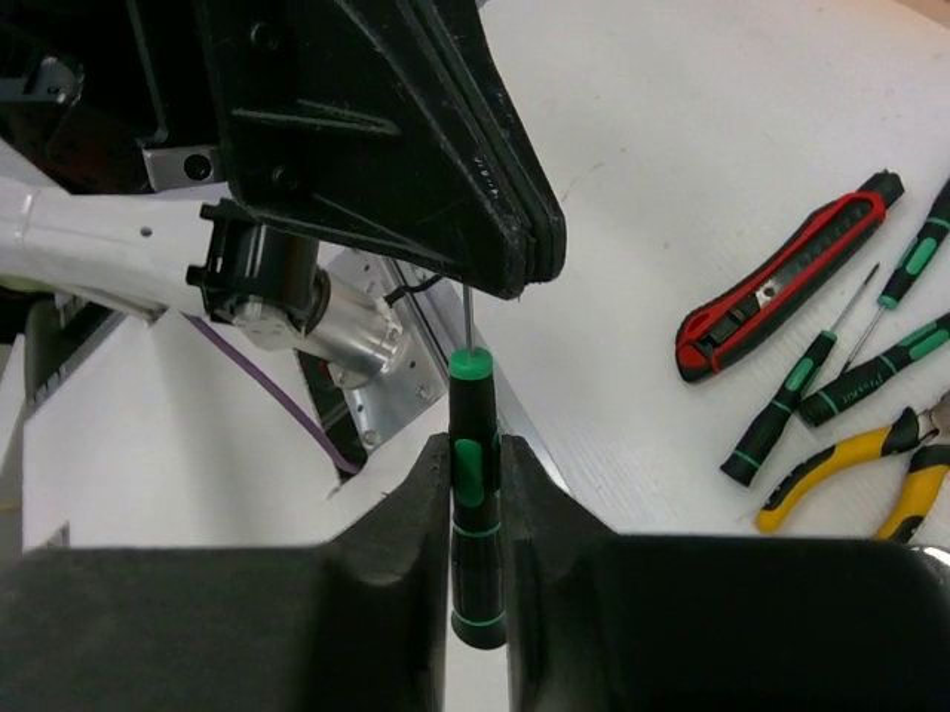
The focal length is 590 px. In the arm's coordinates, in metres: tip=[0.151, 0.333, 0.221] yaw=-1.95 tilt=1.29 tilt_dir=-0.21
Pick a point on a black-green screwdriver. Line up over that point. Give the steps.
Black-green screwdriver: at (472, 416)
Going straight down, the gripper lands at: (474, 451)
Gap right in the picture ≈ 0.008 m
Gap up in the picture ≈ 0.005 m
Picture right, in the arm's axes = (cos(yaw), sin(yaw)) = (cos(-1.95), sin(-1.95)) = (-0.370, -0.929)
Picture up, in the arm's axes = (-sin(yaw), cos(yaw)) = (0.929, -0.370)
Move = gap right × picture right + gap up × picture up = 0.008 × (-0.370, -0.929) + 0.005 × (0.929, -0.370) = (0.002, -0.009) m
Target = tip + move = (0.151, 0.333) + (0.002, -0.009) = (0.153, 0.324) m
Length of the move = √(0.002² + (-0.009)²) = 0.009 m
Already lined up (within 0.02 m)? 0.009 < 0.02, so yes
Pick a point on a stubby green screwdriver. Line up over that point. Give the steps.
Stubby green screwdriver: at (885, 303)
Going straight down, the gripper lands at: (474, 451)
Gap right in the picture ≈ 0.123 m
Gap up in the picture ≈ 0.112 m
Picture right, in the arm's axes = (cos(yaw), sin(yaw)) = (cos(-1.95), sin(-1.95)) = (-0.370, -0.929)
Picture up, in the arm's axes = (-sin(yaw), cos(yaw)) = (0.929, -0.370)
Move = gap right × picture right + gap up × picture up = 0.123 × (-0.370, -0.929) + 0.112 × (0.929, -0.370) = (0.059, -0.156) m
Target = tip + move = (0.151, 0.333) + (0.059, -0.156) = (0.210, 0.177) m
Length of the move = √(0.059² + (-0.156)²) = 0.167 m
Already lined up (within 0.02 m)? 0.167 ≥ 0.02, so no
